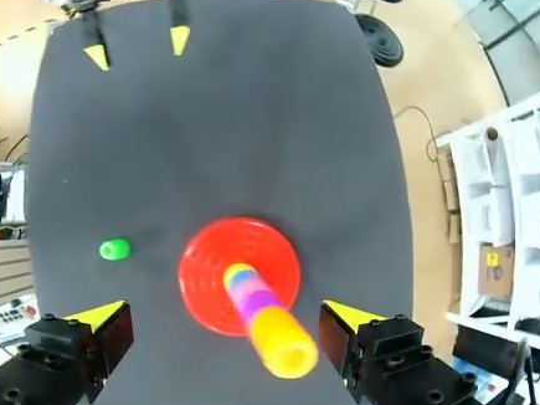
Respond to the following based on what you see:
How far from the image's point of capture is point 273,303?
0.19m

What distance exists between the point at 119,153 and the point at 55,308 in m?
0.28

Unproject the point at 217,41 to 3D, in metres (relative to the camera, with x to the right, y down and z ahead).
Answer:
(-0.082, -0.286, 0.395)

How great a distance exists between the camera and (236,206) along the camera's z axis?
0.37 m

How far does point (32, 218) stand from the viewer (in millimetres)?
302

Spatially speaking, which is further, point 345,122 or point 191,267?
point 345,122

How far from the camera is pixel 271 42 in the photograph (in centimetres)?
41.4

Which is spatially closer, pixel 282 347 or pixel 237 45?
pixel 282 347

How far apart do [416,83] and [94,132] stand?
70.74 inches

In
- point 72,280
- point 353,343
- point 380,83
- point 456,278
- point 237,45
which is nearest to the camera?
point 353,343

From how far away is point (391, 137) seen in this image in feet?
1.45

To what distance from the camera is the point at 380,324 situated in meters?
0.07

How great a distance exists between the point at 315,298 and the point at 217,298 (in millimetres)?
151

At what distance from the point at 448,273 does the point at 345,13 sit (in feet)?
5.05

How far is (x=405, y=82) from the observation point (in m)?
1.40

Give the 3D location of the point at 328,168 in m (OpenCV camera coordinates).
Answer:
(0.093, -0.054, 0.408)

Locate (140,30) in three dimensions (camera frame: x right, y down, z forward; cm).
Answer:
(-22.6, -32.8, 36.9)

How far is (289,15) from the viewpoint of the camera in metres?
0.43

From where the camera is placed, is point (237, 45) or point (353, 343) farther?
point (237, 45)

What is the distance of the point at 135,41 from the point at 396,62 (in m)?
1.09

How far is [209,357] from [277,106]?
40.5 centimetres

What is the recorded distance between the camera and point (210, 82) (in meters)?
0.38

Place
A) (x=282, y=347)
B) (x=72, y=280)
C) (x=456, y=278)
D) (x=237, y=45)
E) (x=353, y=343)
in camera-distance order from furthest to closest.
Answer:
(x=456, y=278), (x=237, y=45), (x=72, y=280), (x=282, y=347), (x=353, y=343)
